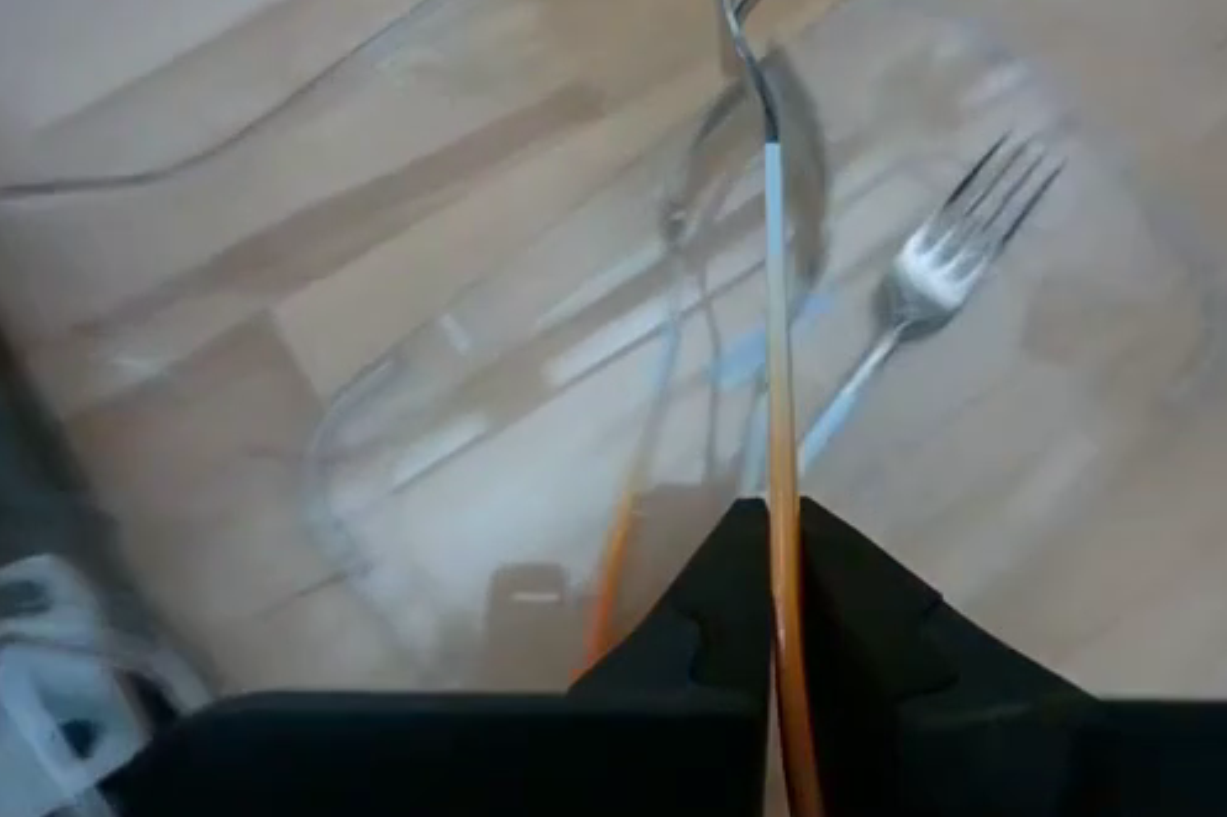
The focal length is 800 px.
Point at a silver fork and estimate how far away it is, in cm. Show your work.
Pixel: (951, 248)
Edge pixels: (882, 282), (942, 325)
Size in the image = √((942 − 882)² + (325 − 282)²) = 74 px
Physical size ≈ 2.0 cm
Depth = focal length × physical size ÷ size in the image = 800 × 2.0 ÷ 74 = 21.6 cm
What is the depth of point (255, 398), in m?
0.205
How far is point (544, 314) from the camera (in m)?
0.211
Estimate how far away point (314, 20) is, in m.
0.223
